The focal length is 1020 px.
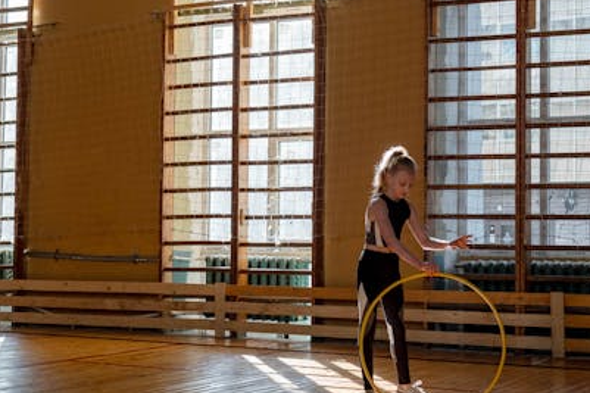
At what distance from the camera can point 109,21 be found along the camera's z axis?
10956mm

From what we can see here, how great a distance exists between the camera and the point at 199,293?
10.0 metres

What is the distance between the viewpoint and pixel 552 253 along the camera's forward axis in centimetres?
874

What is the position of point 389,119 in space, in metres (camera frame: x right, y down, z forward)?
(0.86, -0.70, 9.33)

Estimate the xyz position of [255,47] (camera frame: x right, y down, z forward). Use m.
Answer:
(-0.39, -1.47, 10.16)

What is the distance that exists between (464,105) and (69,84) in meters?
4.43

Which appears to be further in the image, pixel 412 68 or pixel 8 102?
pixel 8 102

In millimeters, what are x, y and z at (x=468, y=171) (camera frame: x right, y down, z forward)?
(1538, -222, 9007)

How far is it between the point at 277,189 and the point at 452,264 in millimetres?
1808

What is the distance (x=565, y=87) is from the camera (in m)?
8.63

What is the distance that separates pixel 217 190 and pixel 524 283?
308cm

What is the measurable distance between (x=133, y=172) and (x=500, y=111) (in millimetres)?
3919

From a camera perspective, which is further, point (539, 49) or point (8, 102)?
point (8, 102)

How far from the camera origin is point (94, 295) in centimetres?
1082

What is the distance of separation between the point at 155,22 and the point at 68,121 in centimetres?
148

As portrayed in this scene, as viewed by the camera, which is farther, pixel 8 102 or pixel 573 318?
pixel 8 102

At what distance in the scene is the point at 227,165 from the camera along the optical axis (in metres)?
10.3

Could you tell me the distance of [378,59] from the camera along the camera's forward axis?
9.41 meters

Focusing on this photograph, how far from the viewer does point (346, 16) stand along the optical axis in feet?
31.4

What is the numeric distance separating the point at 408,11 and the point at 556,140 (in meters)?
1.82

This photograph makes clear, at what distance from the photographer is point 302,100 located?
9871 millimetres
